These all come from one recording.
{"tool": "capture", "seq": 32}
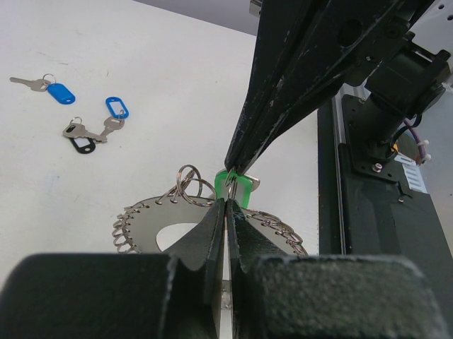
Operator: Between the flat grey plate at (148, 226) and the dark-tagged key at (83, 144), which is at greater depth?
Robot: The dark-tagged key.
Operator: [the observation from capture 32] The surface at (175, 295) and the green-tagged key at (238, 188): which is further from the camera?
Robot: The green-tagged key at (238, 188).
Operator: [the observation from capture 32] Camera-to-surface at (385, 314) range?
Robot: 0.029 m.
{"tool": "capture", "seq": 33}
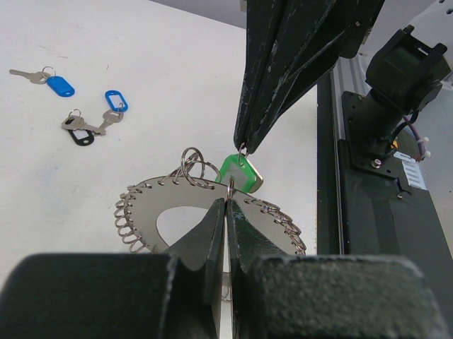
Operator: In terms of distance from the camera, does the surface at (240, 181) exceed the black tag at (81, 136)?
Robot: Nope.
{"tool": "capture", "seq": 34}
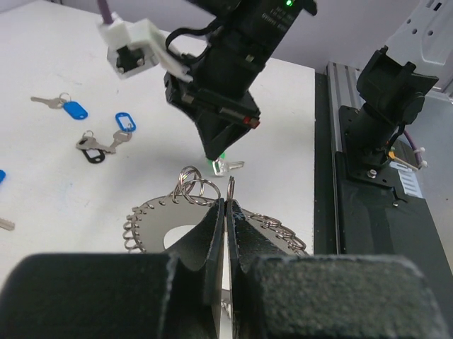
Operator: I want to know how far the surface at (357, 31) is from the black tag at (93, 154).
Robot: 0.620 m.
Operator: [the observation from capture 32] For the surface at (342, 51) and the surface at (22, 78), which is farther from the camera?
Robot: The surface at (22, 78).
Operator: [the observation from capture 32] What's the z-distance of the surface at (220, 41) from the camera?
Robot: 0.566 m.
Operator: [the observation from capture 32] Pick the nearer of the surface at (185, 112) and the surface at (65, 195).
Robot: The surface at (65, 195).
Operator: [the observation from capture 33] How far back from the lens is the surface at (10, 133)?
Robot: 0.317 m.
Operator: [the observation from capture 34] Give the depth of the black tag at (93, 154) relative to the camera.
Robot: 0.367 m.
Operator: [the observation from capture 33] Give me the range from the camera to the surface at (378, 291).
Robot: 0.031 m.
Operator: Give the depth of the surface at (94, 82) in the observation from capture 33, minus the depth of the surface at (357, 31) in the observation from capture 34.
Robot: -0.228 m.
